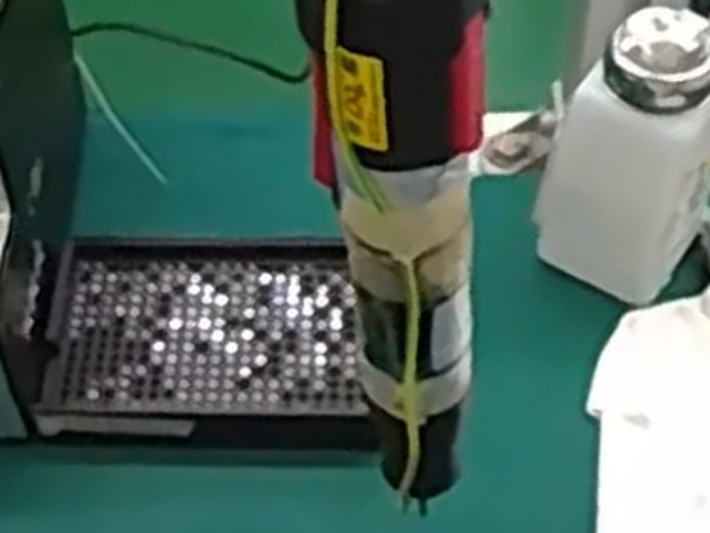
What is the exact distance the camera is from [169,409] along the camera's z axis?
0.56 meters

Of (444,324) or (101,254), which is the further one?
(101,254)

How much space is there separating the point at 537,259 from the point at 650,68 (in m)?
0.12

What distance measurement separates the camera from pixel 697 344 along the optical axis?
57.8 cm

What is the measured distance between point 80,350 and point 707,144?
259mm

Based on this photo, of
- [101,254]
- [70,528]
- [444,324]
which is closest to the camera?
[444,324]

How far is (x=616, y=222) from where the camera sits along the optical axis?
22.01 inches

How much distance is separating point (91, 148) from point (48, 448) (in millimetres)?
175

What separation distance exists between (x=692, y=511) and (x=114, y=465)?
0.716 ft

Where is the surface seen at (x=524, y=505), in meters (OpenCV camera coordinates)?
(0.062, 0.088, 0.530)

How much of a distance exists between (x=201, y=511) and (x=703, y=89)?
0.791 feet

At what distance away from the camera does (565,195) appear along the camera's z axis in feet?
1.84

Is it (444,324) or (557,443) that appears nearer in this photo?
(444,324)

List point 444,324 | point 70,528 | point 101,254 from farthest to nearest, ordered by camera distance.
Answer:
point 101,254, point 70,528, point 444,324

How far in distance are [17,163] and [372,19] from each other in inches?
10.79

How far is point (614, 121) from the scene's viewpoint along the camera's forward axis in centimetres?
53.1

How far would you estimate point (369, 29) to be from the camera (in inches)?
12.08

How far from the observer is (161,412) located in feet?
1.82

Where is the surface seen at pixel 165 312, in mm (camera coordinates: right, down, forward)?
(-79, 19, 586)

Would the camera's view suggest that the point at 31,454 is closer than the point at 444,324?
No

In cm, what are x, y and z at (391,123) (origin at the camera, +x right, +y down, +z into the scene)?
(0.8, -3.3, 32.7)

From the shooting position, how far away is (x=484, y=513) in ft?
1.73

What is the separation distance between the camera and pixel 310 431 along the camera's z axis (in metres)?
0.55
